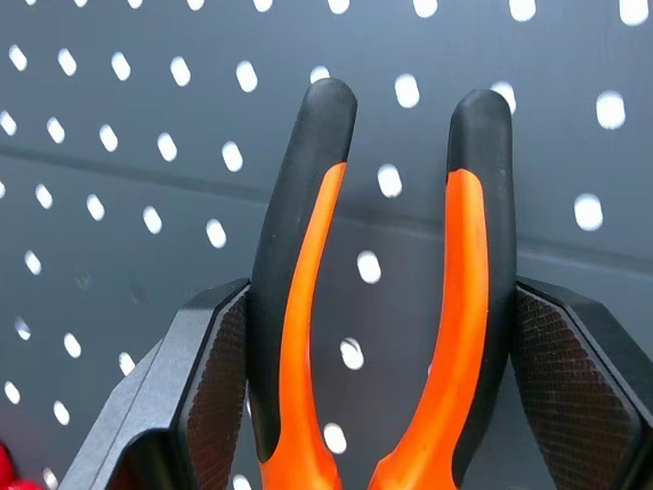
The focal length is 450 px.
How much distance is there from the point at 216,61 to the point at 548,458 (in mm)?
130

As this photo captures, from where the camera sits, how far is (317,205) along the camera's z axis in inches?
3.40

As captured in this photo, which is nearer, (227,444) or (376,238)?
(227,444)

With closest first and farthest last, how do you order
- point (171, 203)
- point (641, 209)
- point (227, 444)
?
1. point (227, 444)
2. point (641, 209)
3. point (171, 203)

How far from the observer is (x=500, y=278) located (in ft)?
0.27

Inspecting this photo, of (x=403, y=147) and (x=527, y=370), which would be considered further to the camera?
(x=403, y=147)

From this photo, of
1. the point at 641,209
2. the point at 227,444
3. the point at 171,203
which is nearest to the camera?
the point at 227,444

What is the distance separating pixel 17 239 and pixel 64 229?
0.070 ft

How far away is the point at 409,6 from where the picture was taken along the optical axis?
119 mm

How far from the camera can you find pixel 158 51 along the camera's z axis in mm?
140

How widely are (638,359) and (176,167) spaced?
0.410 ft

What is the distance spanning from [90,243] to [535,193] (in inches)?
5.35

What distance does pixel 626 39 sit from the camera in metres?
0.10

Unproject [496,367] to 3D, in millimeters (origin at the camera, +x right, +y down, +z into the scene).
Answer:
(31, 22, 80)

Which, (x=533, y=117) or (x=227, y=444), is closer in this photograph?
(x=227, y=444)

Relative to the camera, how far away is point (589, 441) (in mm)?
66

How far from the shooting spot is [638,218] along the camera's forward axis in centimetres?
10.6

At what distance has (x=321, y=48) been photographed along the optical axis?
0.414ft

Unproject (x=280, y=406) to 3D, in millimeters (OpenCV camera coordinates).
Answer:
(-8, 29, 80)

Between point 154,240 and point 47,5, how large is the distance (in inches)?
3.57

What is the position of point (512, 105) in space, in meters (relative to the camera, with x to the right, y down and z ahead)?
(0.047, -0.035, 0.112)

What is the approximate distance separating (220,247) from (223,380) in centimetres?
6.8

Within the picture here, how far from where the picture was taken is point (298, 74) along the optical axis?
0.420ft
